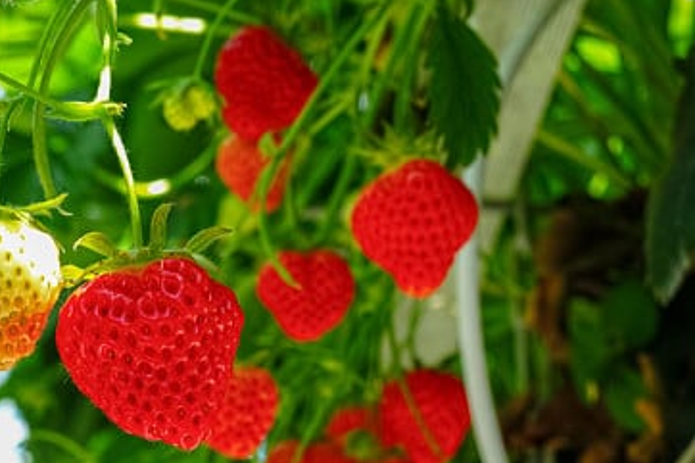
Input: camera to the surface at column 584, row 252 distance pls
A rough figure will do.
Output: 1019 millimetres
Input: distance between the surface at column 411, row 227 and the ripe red strawberry near column 152, row 346? A rough figure will do.
Output: 171 millimetres
Input: i need the depth for the ripe red strawberry near column 152, row 346
A rough figure will do.
Output: 539 millimetres
Input: Say which is nearer to the lens: the surface at column 588, row 344 or the surface at column 411, row 227.
Output: The surface at column 411, row 227
